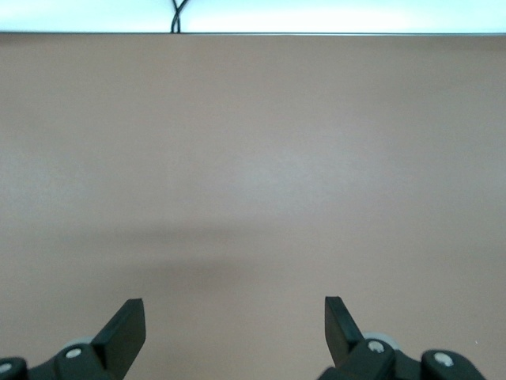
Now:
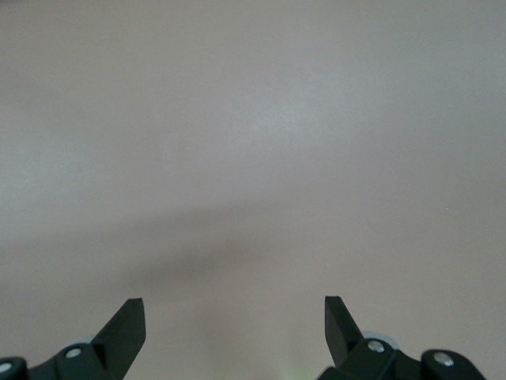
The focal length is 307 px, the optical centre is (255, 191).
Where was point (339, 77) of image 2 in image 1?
[374, 174]
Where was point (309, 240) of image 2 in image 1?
[315, 351]
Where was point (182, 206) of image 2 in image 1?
[176, 285]
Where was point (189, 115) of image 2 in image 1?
[205, 186]
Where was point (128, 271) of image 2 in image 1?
hidden
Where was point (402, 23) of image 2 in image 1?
[447, 130]
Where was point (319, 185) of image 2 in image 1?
[335, 289]
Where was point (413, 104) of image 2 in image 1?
[450, 216]
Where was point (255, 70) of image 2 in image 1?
[286, 151]
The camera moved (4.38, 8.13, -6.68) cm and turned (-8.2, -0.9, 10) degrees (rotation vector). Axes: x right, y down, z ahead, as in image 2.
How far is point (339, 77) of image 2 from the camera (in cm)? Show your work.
Same point in image 1: (374, 174)
Lens distortion: small
Without the rotation = (374, 174) rotated by (8.2, 0.9, -10) degrees = (374, 108)
Disparity in x = 374 - 339 = 35 px
Pixels from centre = 374 - 255 = 119 px
Depth = (focal length * move right - pixels from centre * move ahead) / disparity = (307 * 4.38 - 119 * (-6.68)) / 35 = (1344.66 - (-794.92)) / 35 = 2139.58 / 35 = 61.1 cm
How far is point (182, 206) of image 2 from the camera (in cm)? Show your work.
Same point in image 1: (176, 285)
Lens distortion: small
Without the rotation = (176, 285) rotated by (8.2, 0.9, -10) degrees = (197, 250)
Disparity in y = 250 - 206 = 44 px
Pixels from centre = 250 - 191 = 59 px
Depth = (focal length * move down - pixels from centre * move ahead) / disparity = (307 * 8.13 - 59 * (-6.68)) / 44 = (2495.91 - (-394.12)) / 44 = 2890.03 / 44 = 65.7 cm
